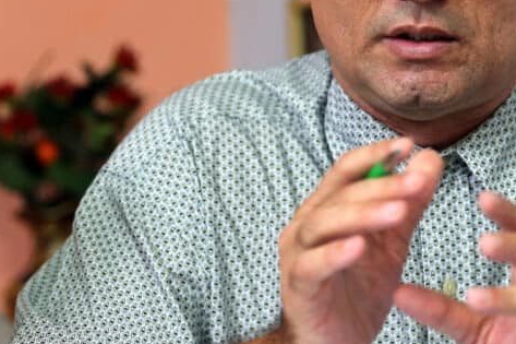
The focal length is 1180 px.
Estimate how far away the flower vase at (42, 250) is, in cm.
266.2
